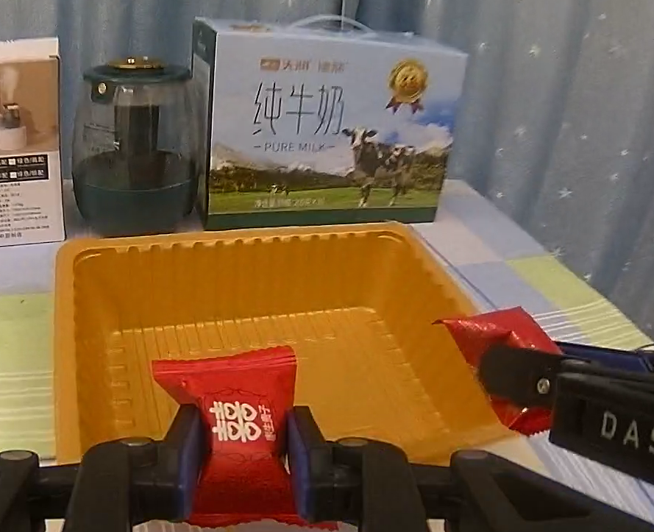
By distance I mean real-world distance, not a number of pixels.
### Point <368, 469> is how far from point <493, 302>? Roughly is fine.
approx. 45 centimetres

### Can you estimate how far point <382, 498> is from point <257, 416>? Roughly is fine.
approx. 7 centimetres

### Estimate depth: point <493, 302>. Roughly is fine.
approx. 52 centimetres

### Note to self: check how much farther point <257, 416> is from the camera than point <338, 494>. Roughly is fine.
approx. 5 centimetres

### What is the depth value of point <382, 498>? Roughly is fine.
approx. 8 centimetres

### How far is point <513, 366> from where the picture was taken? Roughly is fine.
approx. 18 centimetres

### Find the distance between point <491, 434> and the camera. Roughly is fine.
approx. 28 centimetres

